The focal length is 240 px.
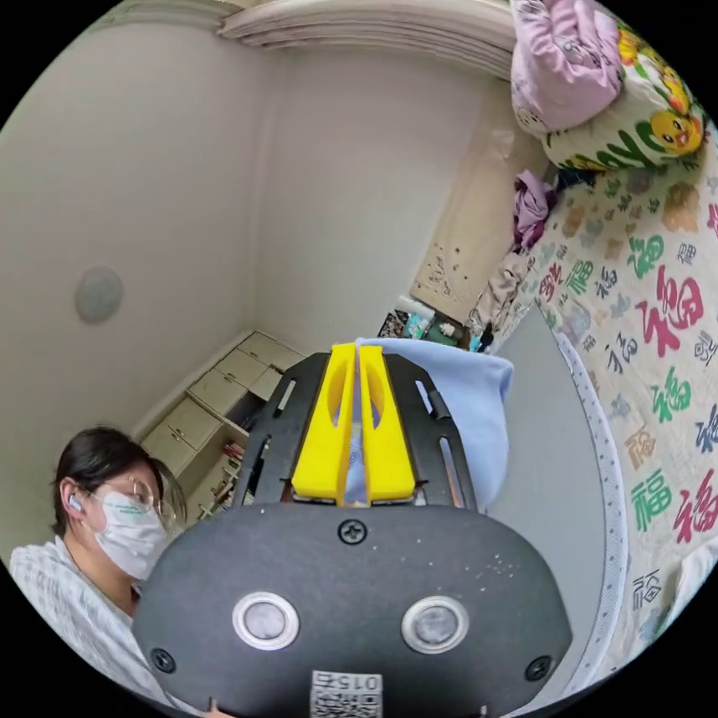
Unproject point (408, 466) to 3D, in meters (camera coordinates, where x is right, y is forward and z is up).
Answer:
(0.015, 0.065, -0.032)

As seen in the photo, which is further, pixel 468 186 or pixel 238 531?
pixel 468 186

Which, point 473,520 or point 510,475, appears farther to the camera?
point 510,475

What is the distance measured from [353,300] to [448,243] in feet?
3.491

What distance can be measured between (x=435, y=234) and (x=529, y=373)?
1.277 m

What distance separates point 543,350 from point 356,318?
186.1 centimetres

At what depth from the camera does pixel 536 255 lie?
3.378 ft

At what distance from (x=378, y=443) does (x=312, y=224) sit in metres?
2.225

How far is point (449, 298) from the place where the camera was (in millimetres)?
1849

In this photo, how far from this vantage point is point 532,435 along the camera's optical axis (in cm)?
69.4

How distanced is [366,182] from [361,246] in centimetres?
54.4

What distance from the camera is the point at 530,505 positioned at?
538mm

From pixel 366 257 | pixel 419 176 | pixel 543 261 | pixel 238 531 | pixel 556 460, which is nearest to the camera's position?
pixel 238 531

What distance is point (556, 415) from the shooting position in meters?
0.607

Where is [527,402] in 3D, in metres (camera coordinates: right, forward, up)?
(0.684, 0.807, -0.180)

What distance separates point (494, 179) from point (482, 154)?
19.4cm

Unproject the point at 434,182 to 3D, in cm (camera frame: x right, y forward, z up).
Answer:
(54.7, 135.7, 126.5)

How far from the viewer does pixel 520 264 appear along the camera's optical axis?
3.765 feet

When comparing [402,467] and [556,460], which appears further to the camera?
[556,460]

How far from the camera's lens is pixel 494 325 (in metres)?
1.381

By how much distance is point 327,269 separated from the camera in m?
2.156

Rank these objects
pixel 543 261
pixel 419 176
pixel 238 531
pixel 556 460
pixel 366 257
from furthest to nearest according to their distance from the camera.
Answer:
pixel 366 257, pixel 419 176, pixel 543 261, pixel 556 460, pixel 238 531

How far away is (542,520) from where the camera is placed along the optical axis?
1.501 ft
